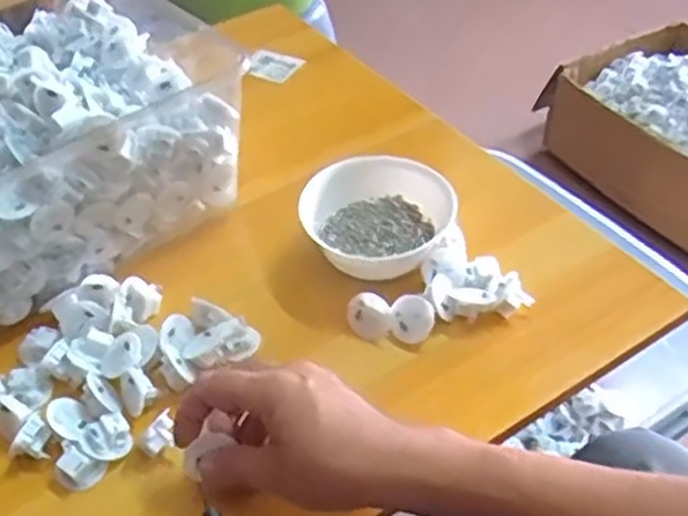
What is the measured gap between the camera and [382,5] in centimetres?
198.9

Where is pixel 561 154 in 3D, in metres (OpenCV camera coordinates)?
(0.375, -0.179, 1.397)

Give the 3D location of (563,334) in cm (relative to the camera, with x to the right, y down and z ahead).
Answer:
(15.7, 5.5, 57.8)

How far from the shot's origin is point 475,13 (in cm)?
202.6

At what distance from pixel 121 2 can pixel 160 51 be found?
0.055 meters

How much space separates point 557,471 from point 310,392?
13.6 cm

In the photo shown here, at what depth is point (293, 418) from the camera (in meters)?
0.436

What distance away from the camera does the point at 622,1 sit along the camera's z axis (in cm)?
196.8

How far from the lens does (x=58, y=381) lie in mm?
540

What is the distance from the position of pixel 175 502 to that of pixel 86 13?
43.1 centimetres

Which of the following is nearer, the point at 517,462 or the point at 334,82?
the point at 517,462

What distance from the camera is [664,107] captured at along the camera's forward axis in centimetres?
126.4

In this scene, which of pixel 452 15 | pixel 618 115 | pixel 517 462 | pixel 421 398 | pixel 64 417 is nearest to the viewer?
pixel 517 462

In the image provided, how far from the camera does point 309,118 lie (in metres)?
0.754

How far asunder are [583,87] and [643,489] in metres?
1.080

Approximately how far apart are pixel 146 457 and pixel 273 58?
1.545 feet

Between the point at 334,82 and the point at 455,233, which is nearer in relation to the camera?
the point at 455,233

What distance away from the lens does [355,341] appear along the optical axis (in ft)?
1.874

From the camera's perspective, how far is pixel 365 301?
1.861 feet

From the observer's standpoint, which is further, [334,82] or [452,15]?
[452,15]

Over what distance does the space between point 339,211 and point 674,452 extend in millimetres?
297

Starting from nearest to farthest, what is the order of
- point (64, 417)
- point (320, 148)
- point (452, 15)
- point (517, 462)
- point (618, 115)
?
point (517, 462) < point (64, 417) < point (320, 148) < point (618, 115) < point (452, 15)

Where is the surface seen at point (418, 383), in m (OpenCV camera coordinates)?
(0.052, 0.088, 0.564)
